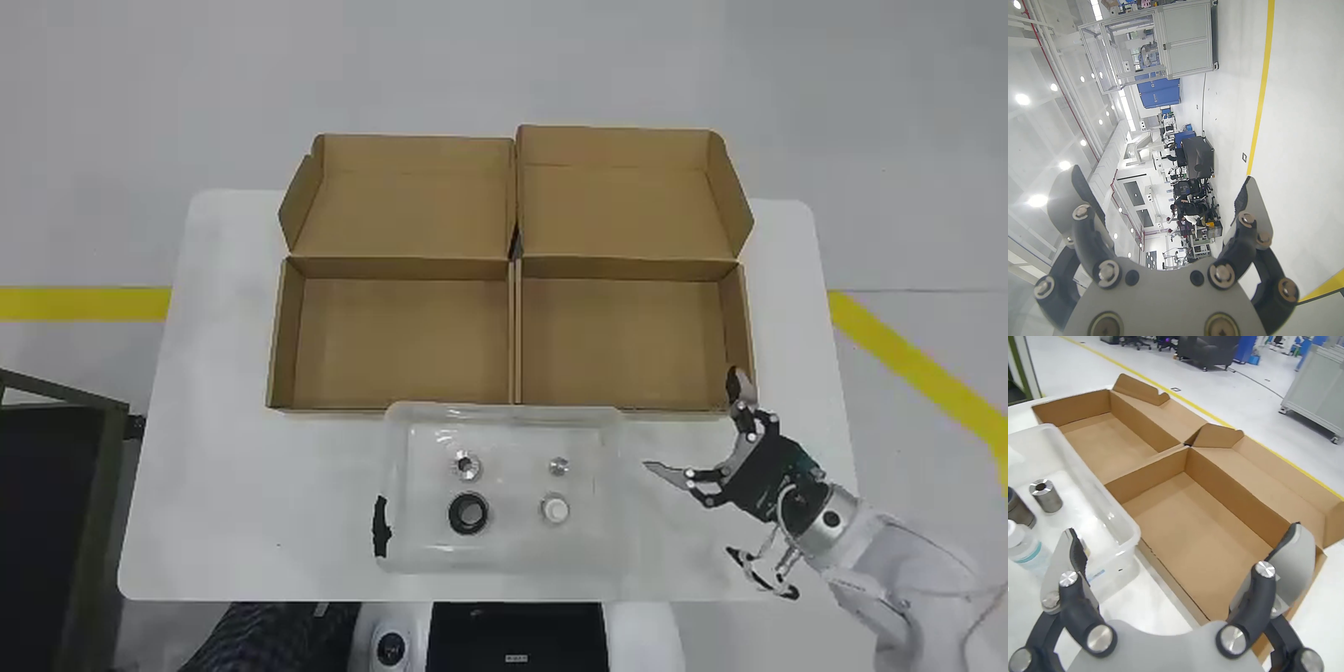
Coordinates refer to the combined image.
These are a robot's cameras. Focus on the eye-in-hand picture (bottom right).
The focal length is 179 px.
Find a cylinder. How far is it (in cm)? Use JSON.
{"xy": [1045, 497], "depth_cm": 30.0}
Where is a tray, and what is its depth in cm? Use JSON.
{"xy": [1091, 472], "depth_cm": 26.6}
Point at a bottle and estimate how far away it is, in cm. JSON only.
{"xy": [1014, 540], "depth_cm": 19.1}
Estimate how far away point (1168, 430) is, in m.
0.417
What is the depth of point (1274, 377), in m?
3.692
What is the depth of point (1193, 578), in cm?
29.1
